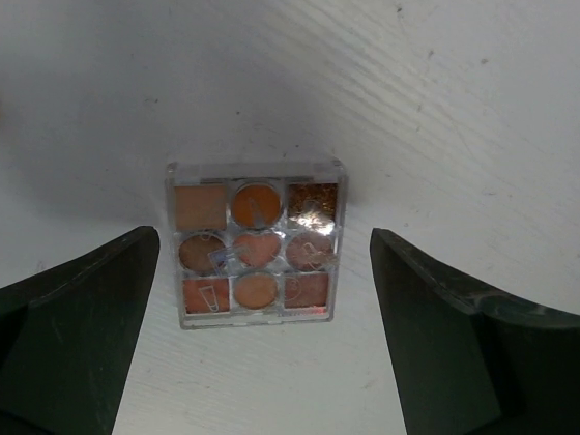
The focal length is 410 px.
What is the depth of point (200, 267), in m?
0.17
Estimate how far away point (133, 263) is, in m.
0.13
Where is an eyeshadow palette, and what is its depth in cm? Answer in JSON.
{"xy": [256, 227], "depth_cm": 15.9}
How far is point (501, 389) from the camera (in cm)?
6.2
